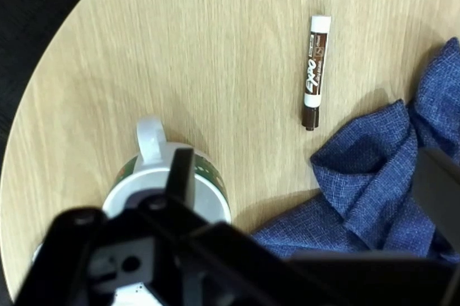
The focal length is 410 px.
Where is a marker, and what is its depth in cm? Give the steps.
Pixel: (321, 21)
Edges: (307, 130), (321, 16)
Size in the image = √((321 − 307)² + (130 − 16)²) = 115 px
True size ≈ 11.7 cm
Distance from the camera = focal length × true size ÷ size in the image = 410 × 11.7 ÷ 115 = 41.7 cm
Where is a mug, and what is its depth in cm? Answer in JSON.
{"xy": [140, 180], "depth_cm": 35.6}
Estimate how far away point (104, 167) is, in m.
0.446
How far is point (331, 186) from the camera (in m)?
0.434
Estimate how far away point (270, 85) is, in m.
0.425
